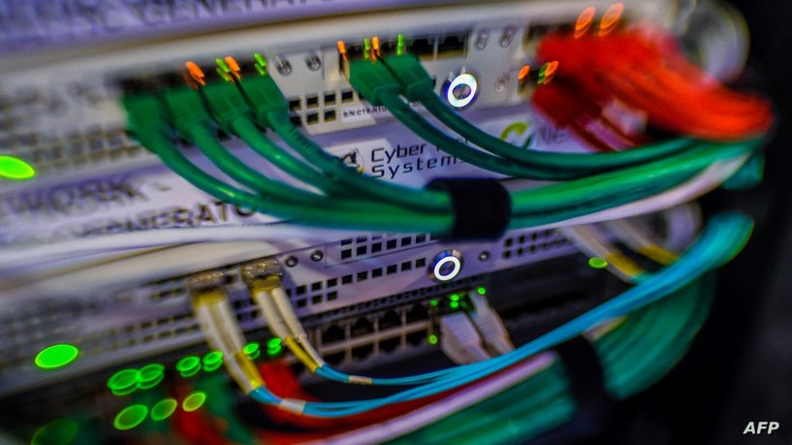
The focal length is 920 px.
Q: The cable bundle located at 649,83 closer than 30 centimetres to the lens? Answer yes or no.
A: No.
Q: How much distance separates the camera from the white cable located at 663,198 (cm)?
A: 45.1
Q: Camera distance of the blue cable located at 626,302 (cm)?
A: 46.2
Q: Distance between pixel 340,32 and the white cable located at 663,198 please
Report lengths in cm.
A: 17.8
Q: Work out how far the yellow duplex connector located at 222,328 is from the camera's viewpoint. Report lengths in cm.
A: 44.2
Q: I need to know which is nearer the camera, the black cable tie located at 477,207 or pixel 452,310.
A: black cable tie located at 477,207
